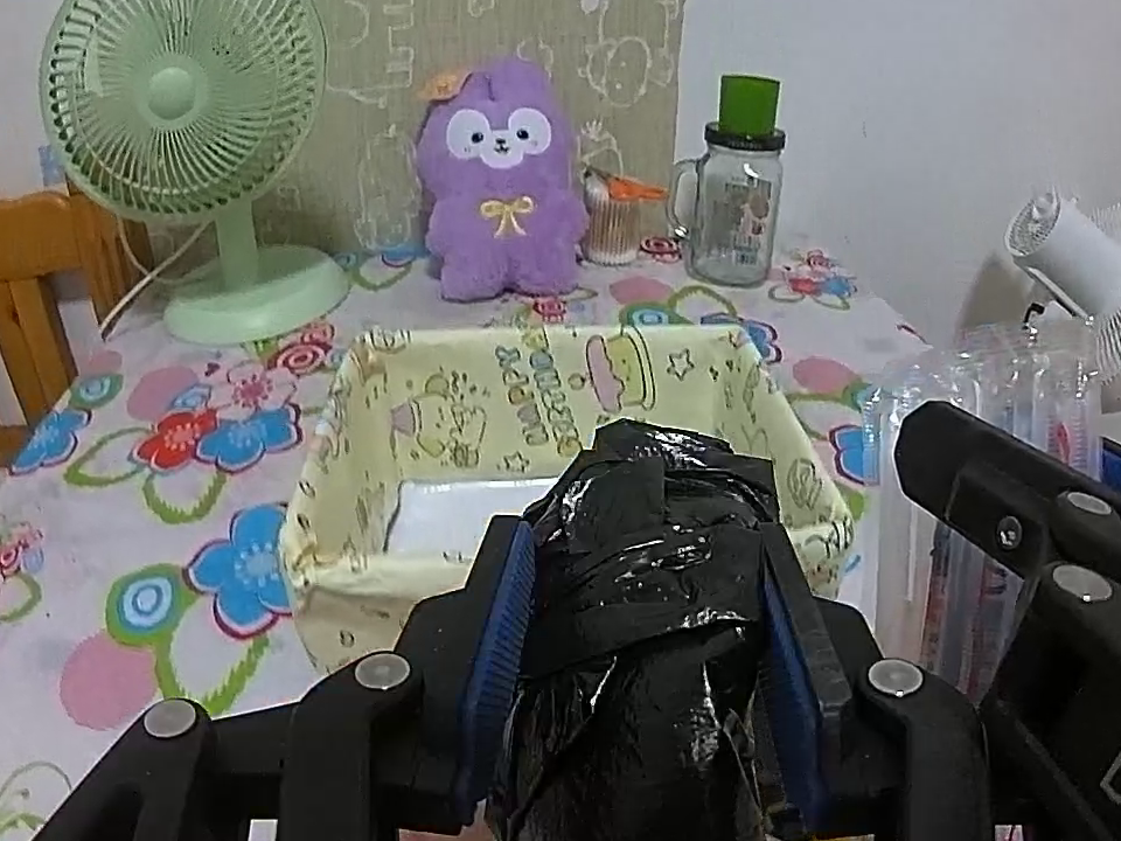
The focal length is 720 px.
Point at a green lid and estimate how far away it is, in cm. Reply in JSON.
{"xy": [749, 106], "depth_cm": 57.9}
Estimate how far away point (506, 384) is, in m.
0.347
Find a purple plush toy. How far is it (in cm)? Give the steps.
Position in the image: (495, 183)
Endpoints: (422, 187), (576, 171)
Size in pixels = √((576 - 422)² + (187 - 171)²) = 155 px
Physical size ≈ 13.6 cm
Depth = focal length · physical size / size in pixels = 720 · 13.6 / 155 = 63.2 cm
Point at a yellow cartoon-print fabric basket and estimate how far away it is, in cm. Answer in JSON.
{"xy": [555, 405], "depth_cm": 35.6}
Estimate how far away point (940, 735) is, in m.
0.063
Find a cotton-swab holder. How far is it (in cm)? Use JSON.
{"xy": [611, 224], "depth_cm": 65.5}
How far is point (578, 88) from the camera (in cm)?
66.8
